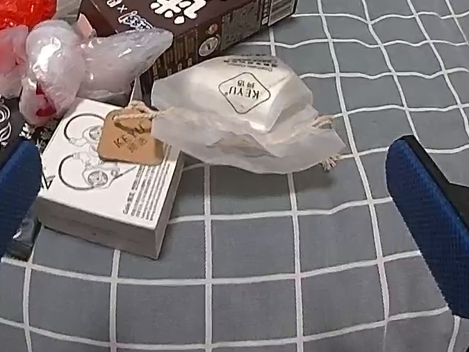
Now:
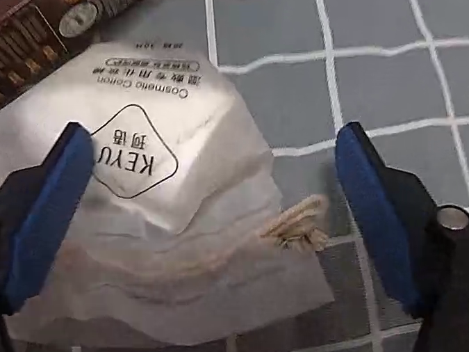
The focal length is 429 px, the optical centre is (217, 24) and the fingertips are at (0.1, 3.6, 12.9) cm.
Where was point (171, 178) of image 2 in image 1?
[266, 101]
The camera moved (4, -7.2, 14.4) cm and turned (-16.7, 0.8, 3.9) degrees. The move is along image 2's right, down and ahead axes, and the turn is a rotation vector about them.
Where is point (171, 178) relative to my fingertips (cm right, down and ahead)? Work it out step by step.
In image 1: (266, 101)
Lens distortion: small
Corrected for the turn = (266, 101) rotated by (16.7, -0.8, -3.9) degrees = (260, -28)
Parallax in y = -28 − 178 = -206 px
Pixels from centre = -28 − 24 = -52 px
Depth = (focal length × move down − pixels from centre × move ahead) / parallax = (429 × (-7.2) − (-52) × 14.4) / (-206) = (-3088.8 − (-748.8)) / (-206) = -2340 / (-206) = 11.4 cm
Right of the camera ≈ -1.3 cm
Down from the camera ≈ 4.3 cm
From the fingertips = (right, down, depth) − fingertips = (-1.3, 4.3, 11.4) − (0.1, 3.6, 12.9) = (-1.4, 0.7, -1.5) cm
Is that point where the fingertips would close? yes
